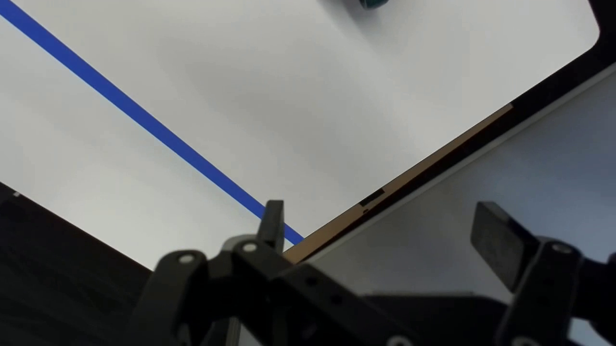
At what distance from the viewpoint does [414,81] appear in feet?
1.498

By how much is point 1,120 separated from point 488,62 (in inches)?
25.59

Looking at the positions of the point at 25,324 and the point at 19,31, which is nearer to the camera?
the point at 19,31

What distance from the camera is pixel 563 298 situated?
0.086 metres

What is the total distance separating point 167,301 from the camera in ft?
0.296

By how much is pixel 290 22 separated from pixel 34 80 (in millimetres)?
336

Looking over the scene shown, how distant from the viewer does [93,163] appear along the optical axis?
52.1 centimetres

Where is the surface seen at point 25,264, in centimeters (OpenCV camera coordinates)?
(-117.9, 37.2, 146.3)

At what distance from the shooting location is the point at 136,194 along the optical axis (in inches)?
21.85

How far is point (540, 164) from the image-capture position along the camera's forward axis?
102.3 cm

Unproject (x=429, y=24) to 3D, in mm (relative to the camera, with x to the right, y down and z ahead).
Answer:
(141, -178, 417)

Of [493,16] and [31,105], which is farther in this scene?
[31,105]

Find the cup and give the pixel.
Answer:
(374, 3)

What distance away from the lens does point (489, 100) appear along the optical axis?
47.3 cm

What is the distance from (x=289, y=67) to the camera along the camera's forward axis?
0.444 meters

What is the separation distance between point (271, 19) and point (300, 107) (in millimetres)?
115

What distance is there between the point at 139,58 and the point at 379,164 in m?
0.352

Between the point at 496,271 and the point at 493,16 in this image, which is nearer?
the point at 496,271
